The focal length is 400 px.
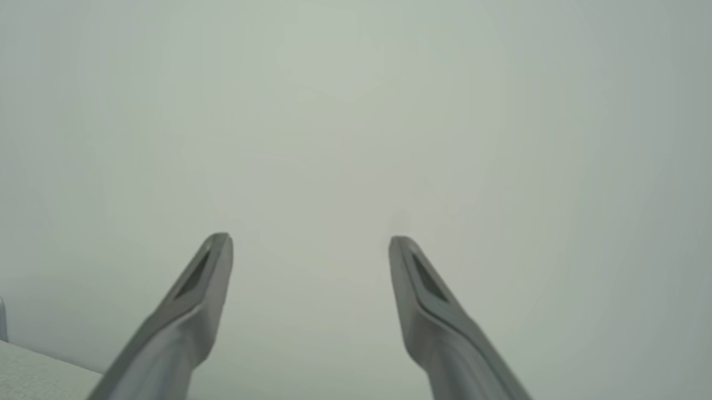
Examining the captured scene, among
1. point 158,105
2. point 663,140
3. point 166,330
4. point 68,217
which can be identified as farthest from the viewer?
point 68,217

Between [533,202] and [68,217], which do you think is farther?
[68,217]

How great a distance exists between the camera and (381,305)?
54.8 cm

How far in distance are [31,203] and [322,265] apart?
551mm

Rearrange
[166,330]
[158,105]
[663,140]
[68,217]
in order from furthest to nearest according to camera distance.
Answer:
[68,217] → [158,105] → [663,140] → [166,330]

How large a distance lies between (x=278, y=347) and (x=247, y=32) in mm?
453

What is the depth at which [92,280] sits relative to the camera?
25.24 inches

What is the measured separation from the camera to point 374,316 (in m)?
0.553

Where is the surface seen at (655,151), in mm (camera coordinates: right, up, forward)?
(314, 51, 462)

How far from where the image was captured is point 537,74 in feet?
1.527

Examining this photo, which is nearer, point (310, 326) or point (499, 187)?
point (499, 187)

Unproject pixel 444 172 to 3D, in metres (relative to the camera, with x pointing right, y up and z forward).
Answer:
(0.104, 0.033, 0.503)

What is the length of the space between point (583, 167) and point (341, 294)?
327 millimetres

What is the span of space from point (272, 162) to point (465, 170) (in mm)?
246

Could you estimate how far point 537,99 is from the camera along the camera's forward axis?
1.541ft

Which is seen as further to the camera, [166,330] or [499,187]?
[499,187]

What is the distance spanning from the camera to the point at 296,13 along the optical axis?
492 mm

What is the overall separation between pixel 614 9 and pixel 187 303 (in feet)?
1.703

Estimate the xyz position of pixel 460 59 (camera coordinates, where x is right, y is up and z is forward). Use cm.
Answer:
(11.6, 15.9, 47.4)

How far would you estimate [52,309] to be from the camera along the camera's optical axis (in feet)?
2.219

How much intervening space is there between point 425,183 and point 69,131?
564mm

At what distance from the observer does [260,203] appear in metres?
0.552

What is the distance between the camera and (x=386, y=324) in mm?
551
